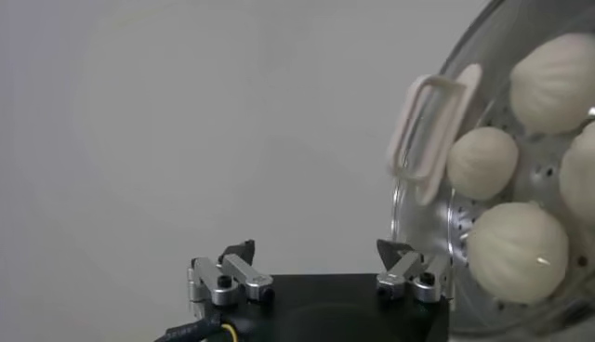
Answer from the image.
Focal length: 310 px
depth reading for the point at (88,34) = 22.9 inches
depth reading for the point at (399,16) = 21.9 inches
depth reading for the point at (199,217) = 24.6 inches
